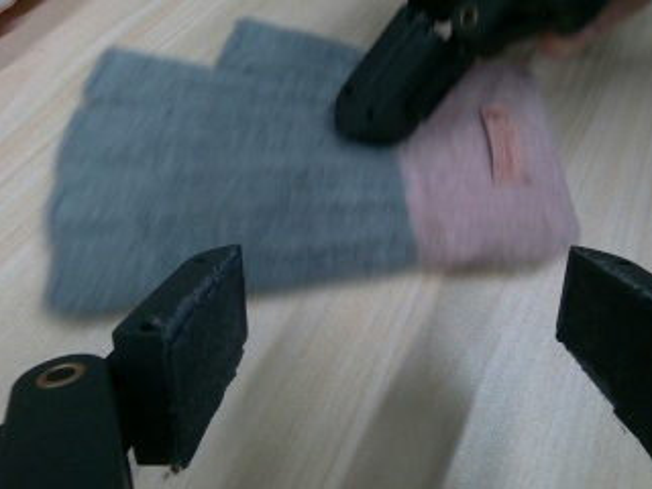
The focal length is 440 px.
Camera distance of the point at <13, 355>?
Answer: ~11.8 centimetres.
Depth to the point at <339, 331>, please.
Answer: ~12.7 centimetres.
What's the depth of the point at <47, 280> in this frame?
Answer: ~12.8 centimetres.
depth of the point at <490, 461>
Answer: ~11.4 centimetres.
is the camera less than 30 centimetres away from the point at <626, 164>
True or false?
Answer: True.
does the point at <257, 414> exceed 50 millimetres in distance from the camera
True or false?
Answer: True.
